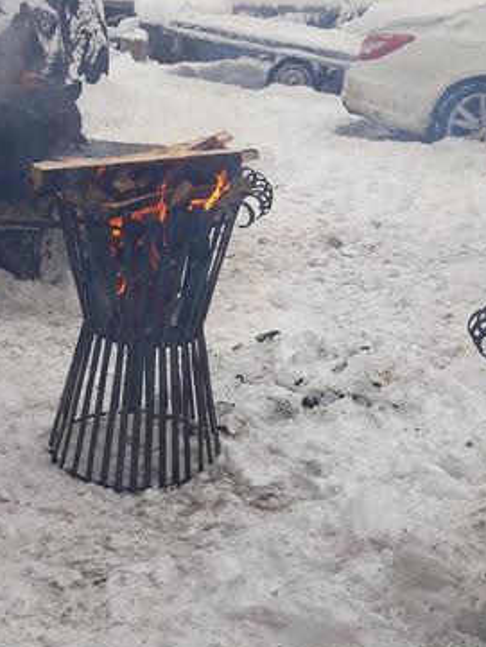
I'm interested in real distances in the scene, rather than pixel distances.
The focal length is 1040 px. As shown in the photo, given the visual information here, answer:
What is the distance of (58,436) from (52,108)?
291 cm

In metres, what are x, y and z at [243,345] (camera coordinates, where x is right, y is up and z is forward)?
(-0.01, -0.11, 5.40)

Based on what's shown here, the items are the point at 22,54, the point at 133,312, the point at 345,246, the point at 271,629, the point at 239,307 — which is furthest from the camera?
the point at 22,54

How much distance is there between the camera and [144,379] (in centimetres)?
399

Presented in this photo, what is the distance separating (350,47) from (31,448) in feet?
36.4

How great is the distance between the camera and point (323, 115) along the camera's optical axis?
12414 millimetres

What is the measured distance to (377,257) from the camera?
7.10 m

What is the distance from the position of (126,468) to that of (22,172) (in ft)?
8.39

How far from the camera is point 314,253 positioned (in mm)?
7134

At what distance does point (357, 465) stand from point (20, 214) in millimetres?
2669

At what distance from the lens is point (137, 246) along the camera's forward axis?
12.2 feet

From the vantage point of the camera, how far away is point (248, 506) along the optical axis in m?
3.84

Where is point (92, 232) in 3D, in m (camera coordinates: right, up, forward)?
(-0.54, 0.33, 3.68)

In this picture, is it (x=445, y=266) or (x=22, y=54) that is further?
(x=22, y=54)

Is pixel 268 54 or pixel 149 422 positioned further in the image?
pixel 268 54

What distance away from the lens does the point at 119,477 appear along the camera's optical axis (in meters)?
3.90

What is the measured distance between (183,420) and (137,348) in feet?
1.20

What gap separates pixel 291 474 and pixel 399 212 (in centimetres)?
456

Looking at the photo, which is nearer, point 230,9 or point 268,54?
point 268,54

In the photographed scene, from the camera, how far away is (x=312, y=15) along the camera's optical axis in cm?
1911

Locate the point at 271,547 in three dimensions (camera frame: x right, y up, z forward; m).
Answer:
(0.09, -0.74, 3.54)

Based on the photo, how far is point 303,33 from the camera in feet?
48.0

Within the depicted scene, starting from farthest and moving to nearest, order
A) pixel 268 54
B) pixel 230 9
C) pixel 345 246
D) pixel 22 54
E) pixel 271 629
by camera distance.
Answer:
pixel 230 9
pixel 268 54
pixel 22 54
pixel 345 246
pixel 271 629
